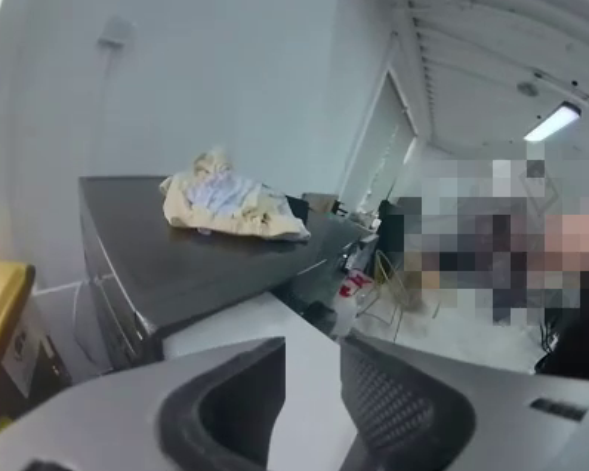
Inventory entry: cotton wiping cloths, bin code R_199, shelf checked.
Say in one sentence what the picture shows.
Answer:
The picture shows a gripper's view of a crumpled cream and pale blue cloth on a dark grey surface in a white-walled room.
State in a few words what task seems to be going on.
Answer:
Possibly handling a crumpled cloth
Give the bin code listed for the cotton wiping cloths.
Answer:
R_199
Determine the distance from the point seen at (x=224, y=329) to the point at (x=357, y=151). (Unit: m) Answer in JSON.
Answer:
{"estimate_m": 2.16}
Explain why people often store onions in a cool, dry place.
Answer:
Cool, dry air helps keep onions from sprouting or rotting.
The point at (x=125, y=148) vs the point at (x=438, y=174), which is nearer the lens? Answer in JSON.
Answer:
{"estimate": "point at (x=125, y=148)"}
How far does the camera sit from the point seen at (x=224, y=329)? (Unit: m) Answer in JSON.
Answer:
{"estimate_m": 0.25}
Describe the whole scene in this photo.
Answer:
A dark gripper with two jaws is in the foreground, facing a dark grey metallic table or cabinet with a crumpled cream and pale blue cloth on top. The room has white walls and a bright ceiling light, with part of a yellow object at the left edge. Assorted clutter lies on the floor further back, and an area on the right is pixelated.
